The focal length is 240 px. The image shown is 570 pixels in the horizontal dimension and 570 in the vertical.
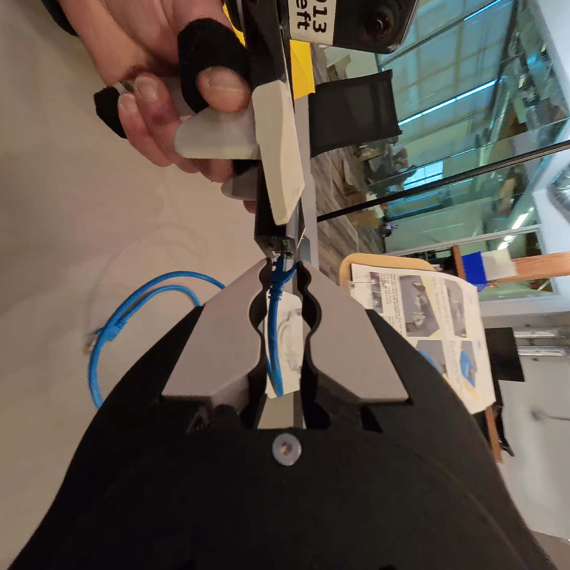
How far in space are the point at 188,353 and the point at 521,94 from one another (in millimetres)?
6180

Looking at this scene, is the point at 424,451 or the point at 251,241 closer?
the point at 424,451

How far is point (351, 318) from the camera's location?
9.0 cm

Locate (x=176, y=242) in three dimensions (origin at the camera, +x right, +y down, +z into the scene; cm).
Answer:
(-15.4, -6.0, 33.9)

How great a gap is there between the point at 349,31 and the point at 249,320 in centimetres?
19.9

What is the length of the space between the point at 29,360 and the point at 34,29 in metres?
0.317

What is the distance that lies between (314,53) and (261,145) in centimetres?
505.7

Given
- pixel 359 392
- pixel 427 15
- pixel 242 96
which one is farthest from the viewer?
pixel 427 15

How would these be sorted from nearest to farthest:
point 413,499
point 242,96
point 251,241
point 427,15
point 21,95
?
point 413,499
point 242,96
point 21,95
point 251,241
point 427,15

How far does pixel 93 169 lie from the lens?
261 millimetres

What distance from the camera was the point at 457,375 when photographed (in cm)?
46.8

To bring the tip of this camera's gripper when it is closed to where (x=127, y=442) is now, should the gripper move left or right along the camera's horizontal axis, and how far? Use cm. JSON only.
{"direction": "left", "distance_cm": 3.6}

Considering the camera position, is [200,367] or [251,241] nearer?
[200,367]

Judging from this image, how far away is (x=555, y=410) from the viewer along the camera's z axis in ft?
10.384

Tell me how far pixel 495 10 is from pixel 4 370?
22.090 ft

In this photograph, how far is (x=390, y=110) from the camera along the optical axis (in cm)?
116.7

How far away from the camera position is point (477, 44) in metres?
4.216

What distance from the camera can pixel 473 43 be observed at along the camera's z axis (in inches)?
166.31

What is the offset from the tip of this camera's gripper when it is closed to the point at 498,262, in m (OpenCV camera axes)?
(1.263, -0.120, 1.264)

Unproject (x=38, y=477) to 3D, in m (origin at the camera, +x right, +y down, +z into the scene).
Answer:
(-0.201, 0.157, 0.194)

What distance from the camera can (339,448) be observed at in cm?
5.0

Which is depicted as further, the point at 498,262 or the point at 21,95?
the point at 498,262

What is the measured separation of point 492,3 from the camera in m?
3.732

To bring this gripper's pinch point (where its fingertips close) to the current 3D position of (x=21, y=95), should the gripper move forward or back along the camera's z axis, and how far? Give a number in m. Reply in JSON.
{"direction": "forward", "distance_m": 0.066}

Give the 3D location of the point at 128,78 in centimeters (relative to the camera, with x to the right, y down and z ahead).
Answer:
(-9.8, -12.9, 14.9)

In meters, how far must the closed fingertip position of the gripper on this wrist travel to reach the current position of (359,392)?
0.100

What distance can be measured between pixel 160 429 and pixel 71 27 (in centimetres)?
24.4
